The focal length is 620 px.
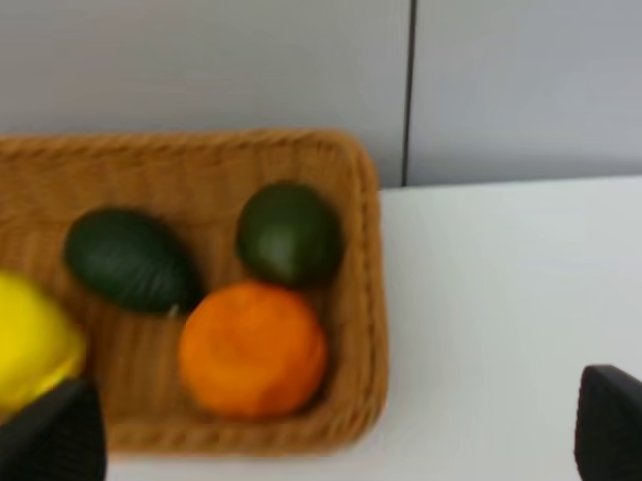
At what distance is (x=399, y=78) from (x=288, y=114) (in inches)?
2.73

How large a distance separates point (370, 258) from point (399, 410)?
0.279 feet

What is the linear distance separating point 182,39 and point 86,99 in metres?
0.078

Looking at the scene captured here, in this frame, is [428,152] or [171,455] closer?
[171,455]

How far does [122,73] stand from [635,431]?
1.060ft

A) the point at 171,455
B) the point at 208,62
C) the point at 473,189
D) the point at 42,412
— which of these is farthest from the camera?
the point at 473,189

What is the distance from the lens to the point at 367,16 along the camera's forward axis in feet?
1.037

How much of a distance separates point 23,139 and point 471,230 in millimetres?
275

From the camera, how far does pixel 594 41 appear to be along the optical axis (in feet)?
1.068

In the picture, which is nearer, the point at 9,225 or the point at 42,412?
the point at 42,412

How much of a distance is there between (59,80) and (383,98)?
184 mm

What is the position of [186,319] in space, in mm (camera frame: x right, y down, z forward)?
(-79, 47, 369)

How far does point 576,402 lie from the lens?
339mm

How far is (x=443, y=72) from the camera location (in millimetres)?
348

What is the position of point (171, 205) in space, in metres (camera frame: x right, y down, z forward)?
(-0.094, -0.022, 0.394)

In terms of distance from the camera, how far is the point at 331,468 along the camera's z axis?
1.070 feet

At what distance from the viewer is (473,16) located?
12.45 inches

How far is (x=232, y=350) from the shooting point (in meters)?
0.299

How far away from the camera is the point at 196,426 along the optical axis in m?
0.285

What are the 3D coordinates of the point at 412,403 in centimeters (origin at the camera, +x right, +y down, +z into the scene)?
(5.0, 8.9, 34.2)

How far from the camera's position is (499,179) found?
429 mm

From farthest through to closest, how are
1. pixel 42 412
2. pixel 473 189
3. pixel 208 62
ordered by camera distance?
1. pixel 473 189
2. pixel 208 62
3. pixel 42 412

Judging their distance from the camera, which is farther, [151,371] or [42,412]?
[151,371]
